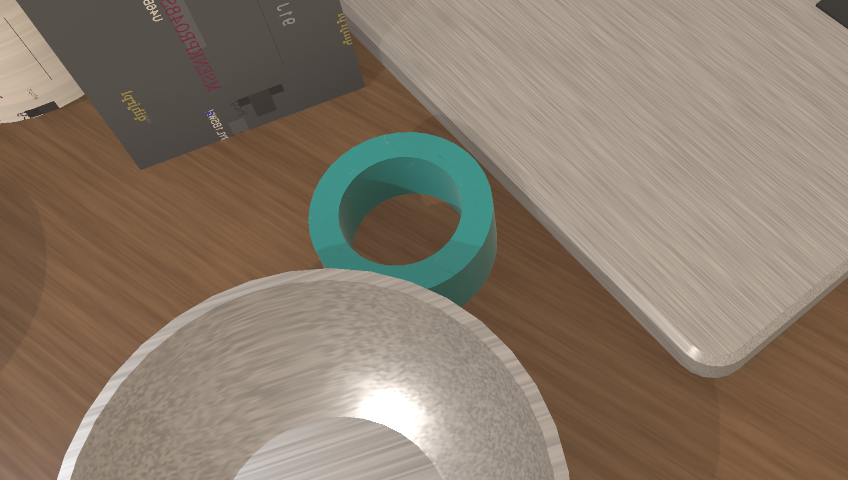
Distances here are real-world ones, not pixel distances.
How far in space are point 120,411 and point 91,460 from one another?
1.2 cm

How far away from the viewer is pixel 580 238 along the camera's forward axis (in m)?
0.238

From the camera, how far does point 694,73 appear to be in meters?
0.257

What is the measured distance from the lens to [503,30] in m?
0.272

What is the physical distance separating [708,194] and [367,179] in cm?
8.9

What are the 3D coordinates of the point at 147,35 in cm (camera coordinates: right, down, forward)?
(-7.0, -5.2, 23.7)

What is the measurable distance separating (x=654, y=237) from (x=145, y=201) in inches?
5.71

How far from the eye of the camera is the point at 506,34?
0.271m

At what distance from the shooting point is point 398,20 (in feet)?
0.915

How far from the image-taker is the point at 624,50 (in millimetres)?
263

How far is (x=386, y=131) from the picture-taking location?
0.904 feet

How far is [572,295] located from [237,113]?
0.360 ft

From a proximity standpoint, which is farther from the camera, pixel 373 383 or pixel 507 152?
pixel 507 152

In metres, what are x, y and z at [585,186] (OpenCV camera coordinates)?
(0.042, -0.014, 0.245)

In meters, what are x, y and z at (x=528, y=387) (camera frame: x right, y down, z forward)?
(0.022, 0.031, 0.198)

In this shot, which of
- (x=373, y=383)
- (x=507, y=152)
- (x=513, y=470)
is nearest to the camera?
(x=513, y=470)

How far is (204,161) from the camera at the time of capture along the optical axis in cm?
27.9

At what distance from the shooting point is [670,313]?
226mm

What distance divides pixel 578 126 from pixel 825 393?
0.091 meters

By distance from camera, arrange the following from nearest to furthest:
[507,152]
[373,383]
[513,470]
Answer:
[513,470] < [373,383] < [507,152]

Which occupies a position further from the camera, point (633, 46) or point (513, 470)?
point (633, 46)

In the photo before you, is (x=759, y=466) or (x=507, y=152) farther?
(x=507, y=152)

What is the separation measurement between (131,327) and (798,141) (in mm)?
184
